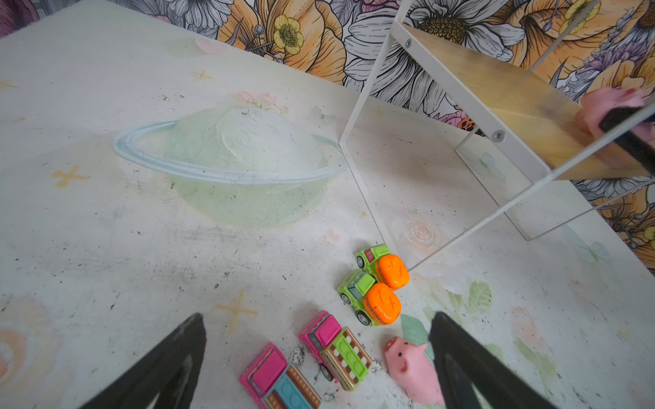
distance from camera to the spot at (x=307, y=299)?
21.0 cm.
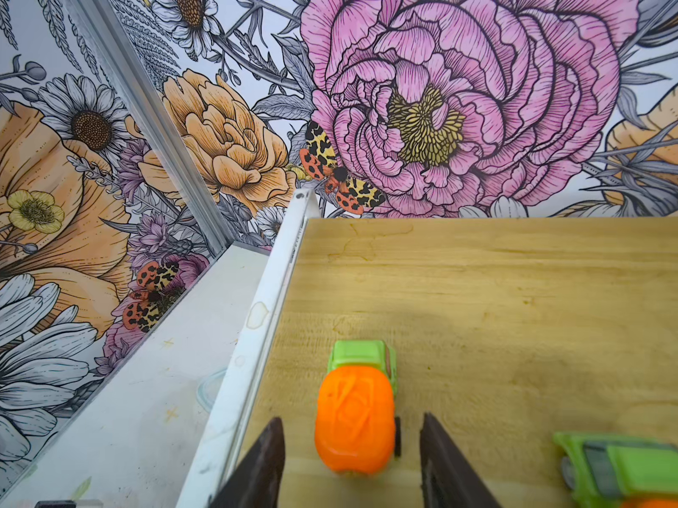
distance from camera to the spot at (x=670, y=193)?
28.0 cm.
